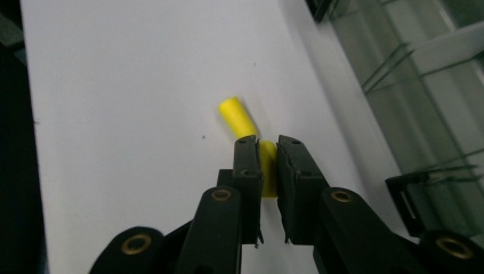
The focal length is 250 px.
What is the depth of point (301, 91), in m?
0.137
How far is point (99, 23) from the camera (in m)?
0.156
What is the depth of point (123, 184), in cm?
13.2
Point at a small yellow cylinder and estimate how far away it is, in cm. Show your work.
Location: (234, 114)
Edge pixels: (228, 125), (246, 113)
Apparent size = √((246 − 228)² + (125 − 113)²) = 22 px
Real size ≈ 1.1 cm
Distance from the camera = focal length × real size / apparent size = 250 × 1.1 / 22 = 12.5 cm
